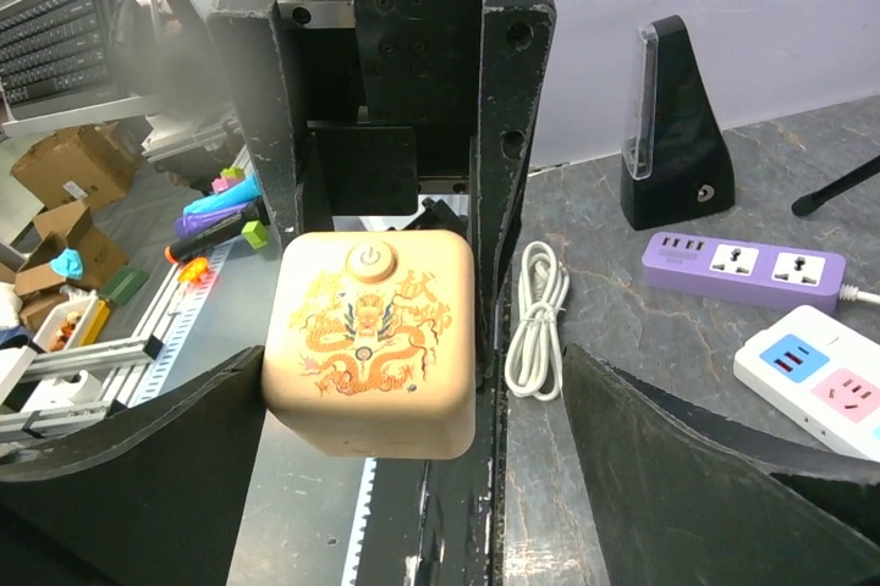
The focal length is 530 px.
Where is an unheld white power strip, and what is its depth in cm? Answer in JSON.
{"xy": [856, 396], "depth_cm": 36.9}
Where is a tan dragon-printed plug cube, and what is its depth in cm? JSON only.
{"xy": [367, 377], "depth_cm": 13.2}
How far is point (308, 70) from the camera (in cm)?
18.6
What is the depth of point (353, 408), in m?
0.132
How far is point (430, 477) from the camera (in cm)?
47.9
